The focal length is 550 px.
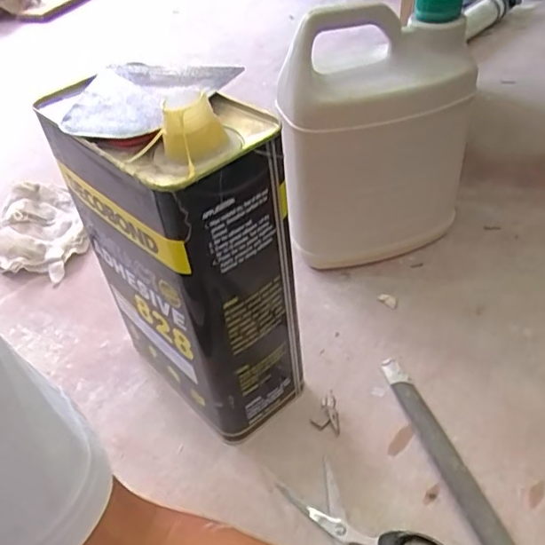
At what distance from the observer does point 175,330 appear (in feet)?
1.241

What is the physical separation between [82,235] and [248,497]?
391 millimetres

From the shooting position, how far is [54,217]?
690 millimetres

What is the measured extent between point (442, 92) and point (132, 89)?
0.875ft

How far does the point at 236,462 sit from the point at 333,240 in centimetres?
24.2

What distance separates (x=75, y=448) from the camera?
0.826ft

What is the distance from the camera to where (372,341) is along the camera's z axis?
506 millimetres

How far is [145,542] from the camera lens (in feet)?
0.896

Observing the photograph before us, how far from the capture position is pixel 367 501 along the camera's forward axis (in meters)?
0.392

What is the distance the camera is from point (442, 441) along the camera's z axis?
1.373 ft

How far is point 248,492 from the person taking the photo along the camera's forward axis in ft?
1.332

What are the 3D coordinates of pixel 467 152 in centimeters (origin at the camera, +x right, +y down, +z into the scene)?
(26.7, -16.5, 75.0)

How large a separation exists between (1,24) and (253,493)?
1.518 m

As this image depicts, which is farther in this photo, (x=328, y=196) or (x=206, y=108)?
(x=328, y=196)

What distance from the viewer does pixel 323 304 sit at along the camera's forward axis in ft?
1.799

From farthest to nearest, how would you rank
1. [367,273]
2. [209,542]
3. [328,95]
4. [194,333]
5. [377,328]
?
1. [367,273]
2. [377,328]
3. [328,95]
4. [194,333]
5. [209,542]

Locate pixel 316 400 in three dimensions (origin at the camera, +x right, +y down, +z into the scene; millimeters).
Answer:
(37, 108, 459)

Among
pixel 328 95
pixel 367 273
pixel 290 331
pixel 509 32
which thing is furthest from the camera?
pixel 509 32

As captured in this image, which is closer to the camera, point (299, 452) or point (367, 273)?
point (299, 452)

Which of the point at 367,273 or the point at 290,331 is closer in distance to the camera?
the point at 290,331

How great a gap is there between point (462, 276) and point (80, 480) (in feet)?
1.410

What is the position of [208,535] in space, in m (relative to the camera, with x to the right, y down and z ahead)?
(-0.033, 0.135, 0.282)

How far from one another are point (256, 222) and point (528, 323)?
1.026 feet
